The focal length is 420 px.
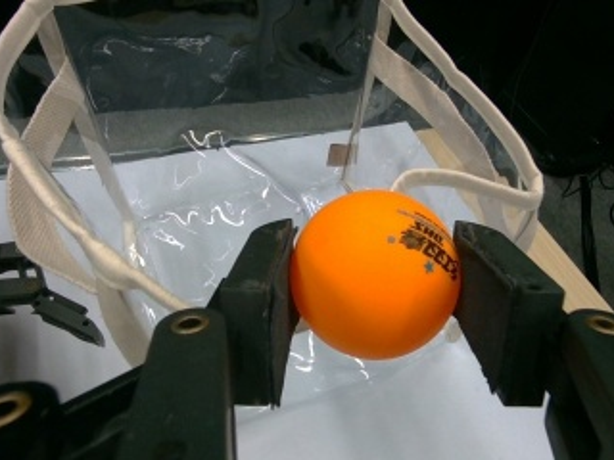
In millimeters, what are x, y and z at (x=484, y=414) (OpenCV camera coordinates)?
(142, 148, 321)

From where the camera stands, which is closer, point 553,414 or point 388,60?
point 553,414

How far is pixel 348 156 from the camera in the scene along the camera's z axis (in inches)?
16.58

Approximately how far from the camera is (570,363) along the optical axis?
2.45 inches

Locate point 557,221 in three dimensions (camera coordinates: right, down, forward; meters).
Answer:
(0.850, -0.029, 1.350)

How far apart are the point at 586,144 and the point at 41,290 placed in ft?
5.488

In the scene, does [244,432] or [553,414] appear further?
[244,432]

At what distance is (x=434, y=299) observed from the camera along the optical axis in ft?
0.277

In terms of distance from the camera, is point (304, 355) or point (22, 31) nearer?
point (22, 31)

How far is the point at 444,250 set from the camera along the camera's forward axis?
0.089m

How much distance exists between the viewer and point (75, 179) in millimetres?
419

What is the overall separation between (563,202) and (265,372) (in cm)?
162.0

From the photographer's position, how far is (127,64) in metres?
0.300

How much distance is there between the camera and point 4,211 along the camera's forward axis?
385 mm

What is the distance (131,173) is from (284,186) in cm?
15.2

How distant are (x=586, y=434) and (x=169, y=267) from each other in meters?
0.350

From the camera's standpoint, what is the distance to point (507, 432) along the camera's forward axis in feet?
1.030

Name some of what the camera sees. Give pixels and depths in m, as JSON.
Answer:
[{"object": "orange ball", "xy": [375, 286], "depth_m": 0.083}]
